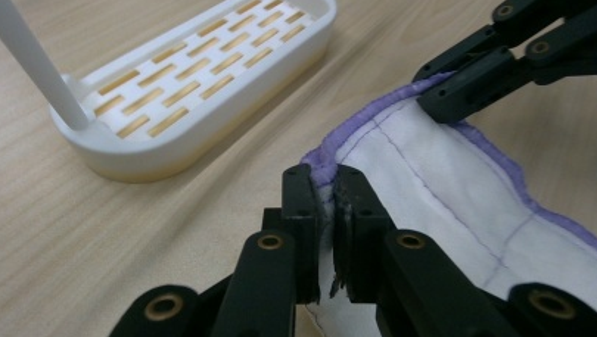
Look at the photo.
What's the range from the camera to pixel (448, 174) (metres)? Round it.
about 0.14 m

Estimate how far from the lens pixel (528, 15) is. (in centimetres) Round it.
about 13 cm

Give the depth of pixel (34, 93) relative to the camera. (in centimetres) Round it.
about 16 cm

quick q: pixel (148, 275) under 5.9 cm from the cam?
no

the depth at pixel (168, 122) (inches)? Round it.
about 6 in

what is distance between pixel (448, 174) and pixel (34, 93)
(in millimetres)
about 207 mm

